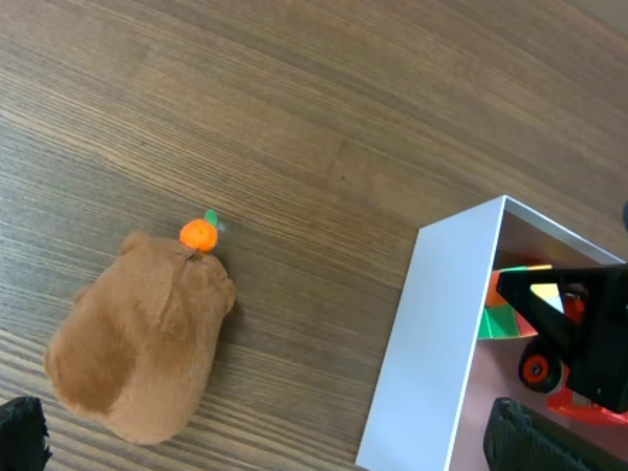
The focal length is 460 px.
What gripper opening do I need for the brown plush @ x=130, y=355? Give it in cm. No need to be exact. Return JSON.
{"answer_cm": 8}
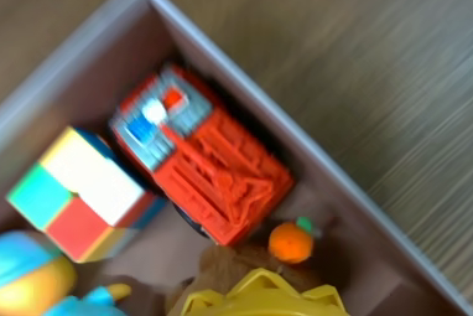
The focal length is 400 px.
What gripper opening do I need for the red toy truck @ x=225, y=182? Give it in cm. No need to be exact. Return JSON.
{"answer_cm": 5}
